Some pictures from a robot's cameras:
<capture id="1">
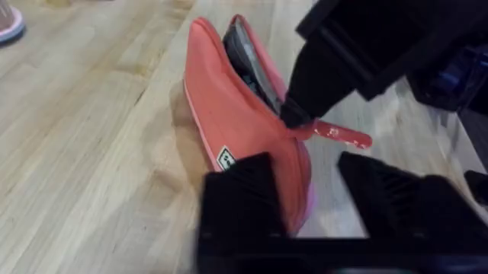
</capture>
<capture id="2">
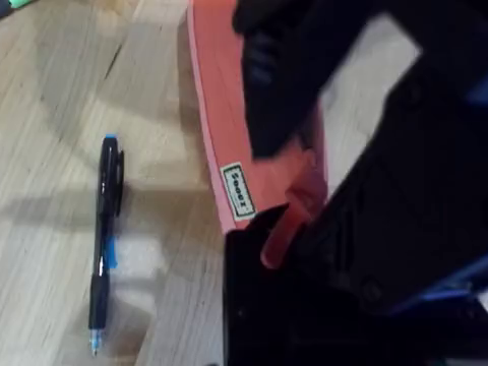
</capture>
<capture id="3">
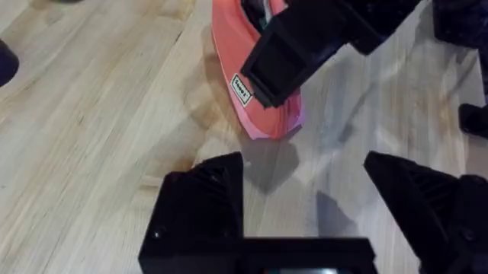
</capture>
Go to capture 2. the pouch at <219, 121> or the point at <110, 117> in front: The pouch at <219, 121>.
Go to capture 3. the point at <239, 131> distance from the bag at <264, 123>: 4.3 centimetres.
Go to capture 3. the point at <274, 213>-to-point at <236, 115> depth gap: 5.2 centimetres.
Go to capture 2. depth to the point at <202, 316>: 25.8 centimetres.
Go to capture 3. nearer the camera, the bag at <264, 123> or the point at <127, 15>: The bag at <264, 123>.
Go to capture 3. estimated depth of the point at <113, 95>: 35.1 centimetres.
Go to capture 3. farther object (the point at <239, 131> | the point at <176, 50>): The point at <176, 50>.
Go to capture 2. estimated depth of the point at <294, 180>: 16.5 centimetres.
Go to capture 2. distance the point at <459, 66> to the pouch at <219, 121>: 14.4 centimetres.
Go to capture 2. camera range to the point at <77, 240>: 24.4 centimetres.
